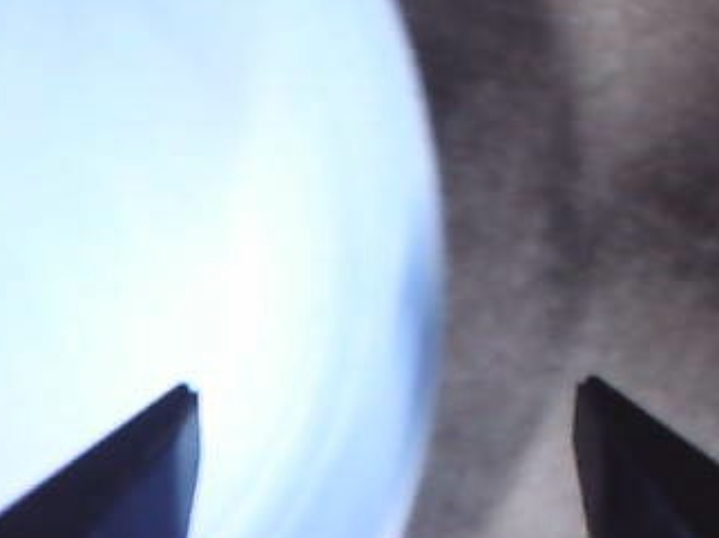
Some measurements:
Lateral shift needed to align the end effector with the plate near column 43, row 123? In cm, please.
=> 6.3 cm to the left
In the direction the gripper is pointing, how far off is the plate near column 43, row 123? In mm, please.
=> ~72 mm
